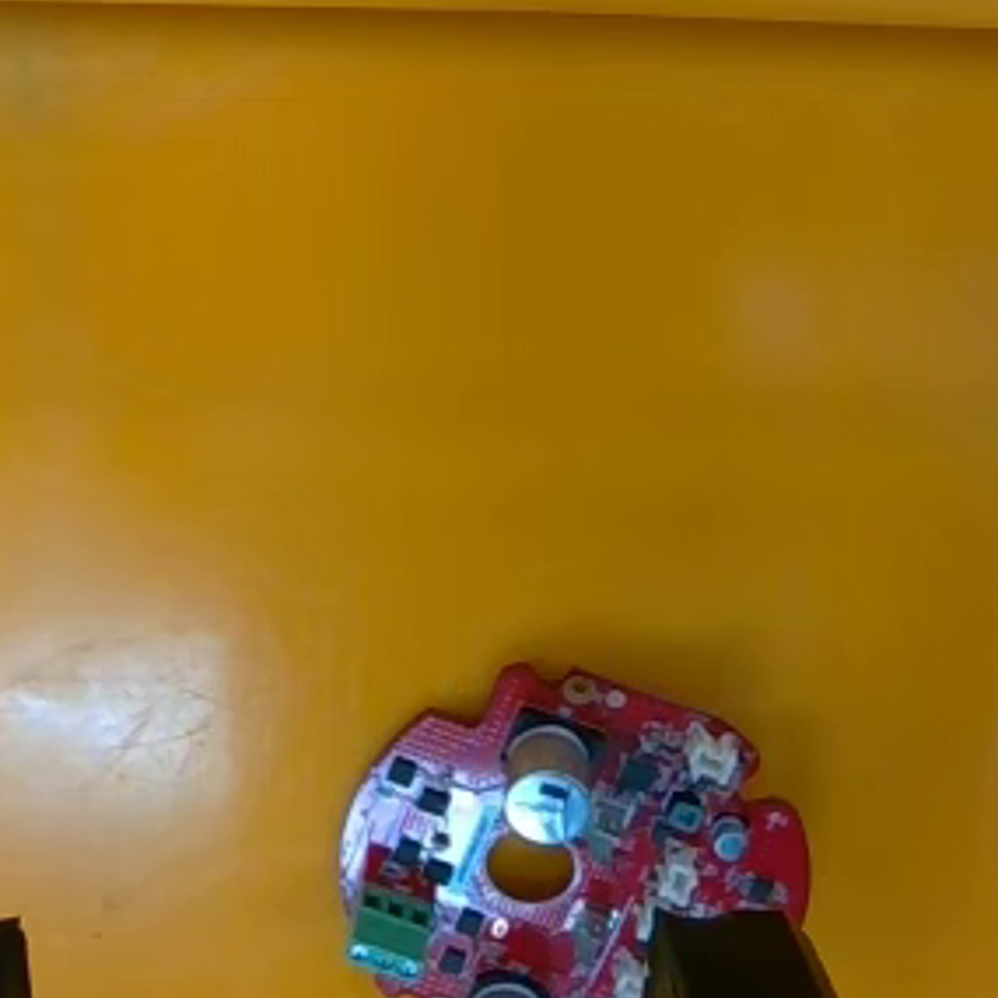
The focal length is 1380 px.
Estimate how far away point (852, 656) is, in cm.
26.2
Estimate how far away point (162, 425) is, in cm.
24.0
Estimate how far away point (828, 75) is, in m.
0.221
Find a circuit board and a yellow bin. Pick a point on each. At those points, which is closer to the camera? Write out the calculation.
Circuit board: at (435, 884), depth ~ 26.4 cm
Yellow bin: at (145, 57), depth ~ 21.7 cm
Depths: 21.7 < 26.4
Closer to the camera: yellow bin
